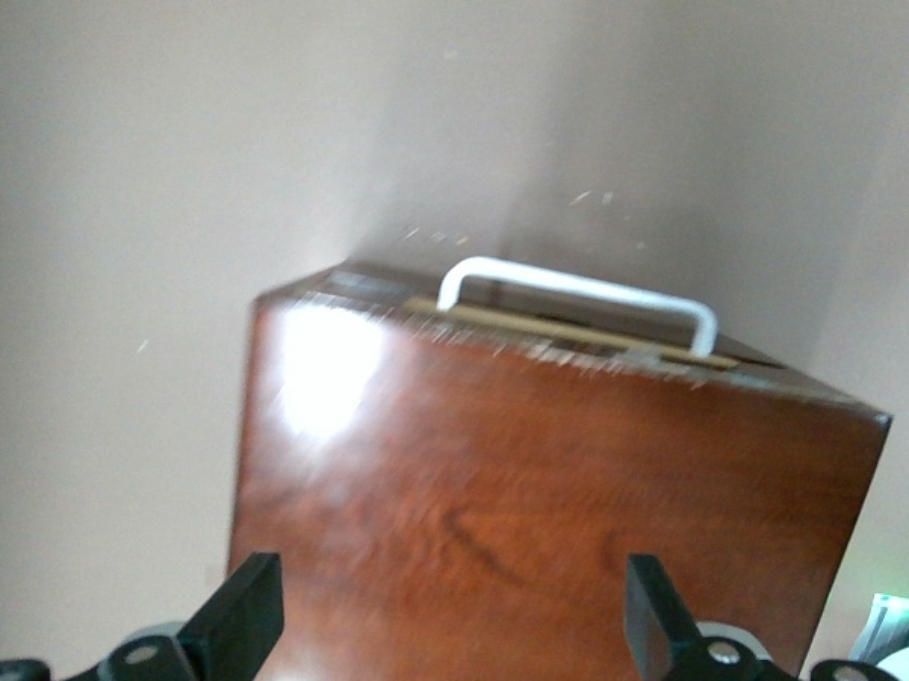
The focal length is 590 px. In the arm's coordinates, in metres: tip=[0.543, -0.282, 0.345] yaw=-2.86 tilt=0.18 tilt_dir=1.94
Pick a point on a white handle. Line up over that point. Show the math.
White handle: pixel (478, 267)
Spot straight below the gripper: (464, 404)
Gap right in the image: about 0.009 m
Gap up in the image: about 0.063 m
Image right, in the arm's axes = (cos(yaw), sin(yaw)) = (cos(-2.86), sin(-2.86)) = (-0.961, -0.278)
Image up, in the arm's axes = (-sin(yaw), cos(yaw)) = (0.278, -0.961)
Move = gap right * image right + gap up * image up = 0.009 * (-0.961, -0.278) + 0.063 * (0.278, -0.961) = (0.009, -0.063) m
Goal = tip + move = (0.543, -0.282) + (0.009, -0.063) = (0.552, -0.345) m
Length of the move = sqrt(0.009^2 + (-0.063)^2) = 0.064 m
Lined up to begin with (within 0.02 m)? 0.064 >= 0.02, so no
